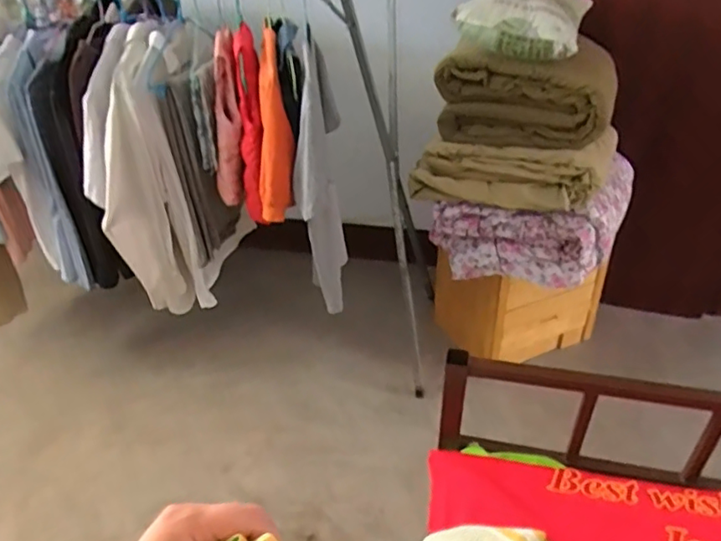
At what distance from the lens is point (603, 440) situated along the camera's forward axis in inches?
72.40

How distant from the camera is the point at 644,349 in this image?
243.5 cm

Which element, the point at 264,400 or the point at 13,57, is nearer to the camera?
the point at 13,57

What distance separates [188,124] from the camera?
1491 millimetres

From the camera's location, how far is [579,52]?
1415 millimetres

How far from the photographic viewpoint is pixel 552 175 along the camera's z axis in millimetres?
1614

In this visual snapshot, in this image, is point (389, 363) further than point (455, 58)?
Yes

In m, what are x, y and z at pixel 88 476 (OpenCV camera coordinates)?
(-0.850, 0.642, 1.847)

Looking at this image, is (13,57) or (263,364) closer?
(13,57)

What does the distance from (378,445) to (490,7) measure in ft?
4.222

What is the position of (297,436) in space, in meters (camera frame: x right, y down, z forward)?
(-0.199, 0.525, 1.867)

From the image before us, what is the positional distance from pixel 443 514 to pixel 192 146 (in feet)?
3.497

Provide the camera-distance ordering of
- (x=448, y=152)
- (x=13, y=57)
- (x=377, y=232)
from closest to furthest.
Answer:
(x=13, y=57) → (x=448, y=152) → (x=377, y=232)

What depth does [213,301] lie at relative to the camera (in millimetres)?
1833

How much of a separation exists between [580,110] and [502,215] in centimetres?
35.1

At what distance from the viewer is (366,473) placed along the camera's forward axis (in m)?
1.797

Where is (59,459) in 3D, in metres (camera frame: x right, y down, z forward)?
(-0.955, 0.598, 1.871)

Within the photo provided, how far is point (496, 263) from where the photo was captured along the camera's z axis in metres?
1.783

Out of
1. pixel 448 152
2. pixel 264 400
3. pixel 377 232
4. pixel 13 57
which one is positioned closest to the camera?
pixel 13 57

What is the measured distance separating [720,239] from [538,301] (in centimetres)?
90.1

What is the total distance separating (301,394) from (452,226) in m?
0.764

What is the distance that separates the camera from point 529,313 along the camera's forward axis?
1.989m

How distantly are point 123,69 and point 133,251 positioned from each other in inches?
18.20
